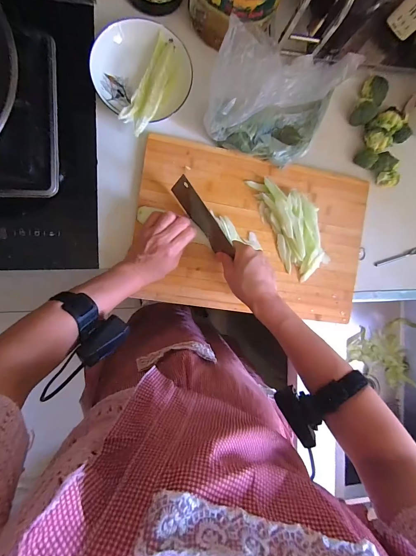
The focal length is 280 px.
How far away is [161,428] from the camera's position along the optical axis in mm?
244

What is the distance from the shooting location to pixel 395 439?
0.314m

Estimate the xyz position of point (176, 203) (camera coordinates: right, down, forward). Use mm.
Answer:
(-60, -141, 511)

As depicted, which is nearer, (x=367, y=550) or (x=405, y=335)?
(x=367, y=550)

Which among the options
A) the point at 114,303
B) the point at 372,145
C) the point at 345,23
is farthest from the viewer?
the point at 372,145

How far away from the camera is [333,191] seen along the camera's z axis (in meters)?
0.564

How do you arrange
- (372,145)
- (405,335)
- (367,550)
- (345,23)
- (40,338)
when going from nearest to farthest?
(367,550)
(40,338)
(345,23)
(372,145)
(405,335)

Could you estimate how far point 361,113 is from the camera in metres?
0.558

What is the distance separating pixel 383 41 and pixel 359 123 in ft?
0.569

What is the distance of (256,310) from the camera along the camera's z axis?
0.416m

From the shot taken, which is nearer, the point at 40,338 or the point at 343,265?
the point at 40,338

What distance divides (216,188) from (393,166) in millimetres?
373

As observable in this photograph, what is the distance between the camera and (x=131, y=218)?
1.716ft

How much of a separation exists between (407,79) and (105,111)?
0.650 m

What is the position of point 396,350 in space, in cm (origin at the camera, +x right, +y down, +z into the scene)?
(57.6, 21.9, 87.6)

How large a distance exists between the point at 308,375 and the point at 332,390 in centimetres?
3.1

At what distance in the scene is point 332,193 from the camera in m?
0.565

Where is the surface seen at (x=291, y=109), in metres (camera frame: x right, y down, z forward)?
(0.157, -0.316, 0.509)

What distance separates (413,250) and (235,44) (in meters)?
0.563

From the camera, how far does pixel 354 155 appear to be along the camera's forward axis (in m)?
0.583

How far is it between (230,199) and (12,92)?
1.202 feet

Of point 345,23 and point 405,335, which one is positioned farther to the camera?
point 405,335

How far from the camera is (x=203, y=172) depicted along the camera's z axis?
517 millimetres
